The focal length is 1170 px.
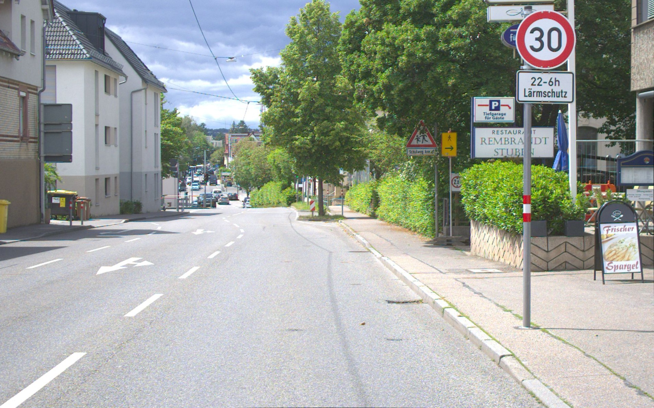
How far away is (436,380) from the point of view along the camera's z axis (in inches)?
378

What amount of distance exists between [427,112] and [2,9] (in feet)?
51.6

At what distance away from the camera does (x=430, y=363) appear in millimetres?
10438

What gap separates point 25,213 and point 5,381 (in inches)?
1300

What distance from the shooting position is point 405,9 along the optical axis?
2889 centimetres

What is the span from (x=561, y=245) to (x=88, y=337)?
979 centimetres

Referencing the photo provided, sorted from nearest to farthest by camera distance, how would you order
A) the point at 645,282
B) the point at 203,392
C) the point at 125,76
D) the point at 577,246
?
the point at 203,392, the point at 645,282, the point at 577,246, the point at 125,76

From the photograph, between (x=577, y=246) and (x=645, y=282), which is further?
(x=577, y=246)

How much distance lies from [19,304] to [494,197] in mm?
11046

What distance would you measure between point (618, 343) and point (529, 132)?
1504cm

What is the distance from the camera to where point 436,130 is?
101 feet

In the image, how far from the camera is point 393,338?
12.2 metres

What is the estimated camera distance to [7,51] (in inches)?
1492

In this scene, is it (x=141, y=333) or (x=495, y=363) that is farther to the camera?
(x=141, y=333)

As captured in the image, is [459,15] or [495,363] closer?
[495,363]

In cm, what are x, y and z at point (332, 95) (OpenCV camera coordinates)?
(39, -530, 5924)

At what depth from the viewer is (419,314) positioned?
14.7 m

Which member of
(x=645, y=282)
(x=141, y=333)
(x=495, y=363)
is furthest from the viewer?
(x=645, y=282)

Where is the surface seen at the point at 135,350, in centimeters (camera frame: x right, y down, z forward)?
(-179, 141, 1100)

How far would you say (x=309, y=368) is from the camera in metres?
10.0

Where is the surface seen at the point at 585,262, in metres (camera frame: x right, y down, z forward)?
(4.30, 1.03, 19.28)

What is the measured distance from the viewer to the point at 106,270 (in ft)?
69.4

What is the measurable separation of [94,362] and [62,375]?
0.78m
